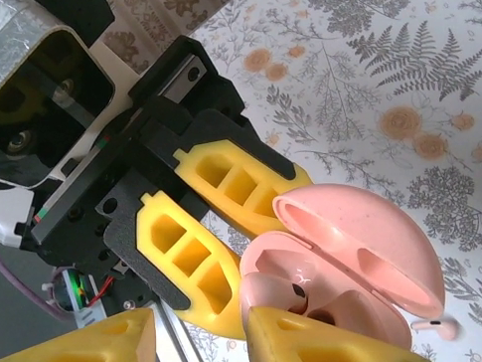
- If the arm swaps the places of the earbud near (448, 328) and the case lid, which way does the case lid travel in the image, left or right?
= right
- To crop away whatever lies beyond the case lid, on the side opposite the earbud near (448, 328), which edge of the image would you trim, left or right?
= left
- Which image direction, right or left, takes a centred tool toward the pink round charging case near (360, 257)?
= right
- From which side should air be blown at the pink round charging case near (360, 257) to move it away from the photo's middle, left or right?
= left
- Of the statements the earbud near (448, 328) is nearer or the case lid is nearer, regarding closeness to the lens, which one is an error?
= the earbud is nearer
- Would the case lid need a longer hook than the earbud near (448, 328) to pull it in to the camera?
= no
